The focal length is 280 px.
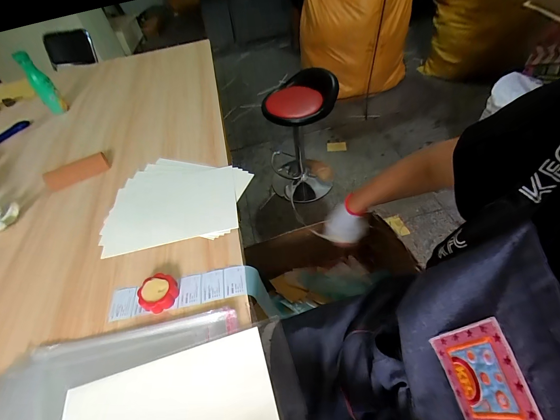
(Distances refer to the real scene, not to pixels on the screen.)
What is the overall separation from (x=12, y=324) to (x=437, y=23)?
2868 mm

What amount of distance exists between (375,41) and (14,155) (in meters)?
2.102

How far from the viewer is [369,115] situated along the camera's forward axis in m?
2.150

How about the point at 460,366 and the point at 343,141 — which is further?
the point at 343,141

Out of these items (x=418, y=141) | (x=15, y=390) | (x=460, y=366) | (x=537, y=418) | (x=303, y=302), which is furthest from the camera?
(x=418, y=141)

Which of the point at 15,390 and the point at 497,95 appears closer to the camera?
the point at 15,390

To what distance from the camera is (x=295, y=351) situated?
19.75 inches

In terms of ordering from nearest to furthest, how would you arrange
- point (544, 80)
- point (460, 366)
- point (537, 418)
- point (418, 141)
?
point (537, 418), point (460, 366), point (544, 80), point (418, 141)

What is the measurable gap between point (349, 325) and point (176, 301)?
0.313 meters

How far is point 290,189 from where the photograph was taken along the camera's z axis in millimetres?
1741

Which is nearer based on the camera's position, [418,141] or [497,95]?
[497,95]

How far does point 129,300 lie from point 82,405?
15.8cm

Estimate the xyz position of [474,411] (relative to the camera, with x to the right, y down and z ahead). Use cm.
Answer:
(16.8, 17.4, 24.4)

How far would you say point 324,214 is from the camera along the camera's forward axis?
1678 millimetres

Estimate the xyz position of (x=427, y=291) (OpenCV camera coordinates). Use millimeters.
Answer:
(149, 83, 287)

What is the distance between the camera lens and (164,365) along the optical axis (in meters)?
0.431

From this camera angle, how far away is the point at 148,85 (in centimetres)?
104.2

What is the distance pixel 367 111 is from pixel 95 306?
2127 millimetres

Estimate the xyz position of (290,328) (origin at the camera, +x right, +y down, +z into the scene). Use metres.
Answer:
(0.020, 0.226, 0.540)

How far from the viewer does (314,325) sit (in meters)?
0.534

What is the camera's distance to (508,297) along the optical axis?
0.225 meters

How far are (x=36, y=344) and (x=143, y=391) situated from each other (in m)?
0.233

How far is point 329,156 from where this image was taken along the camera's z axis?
6.522 feet
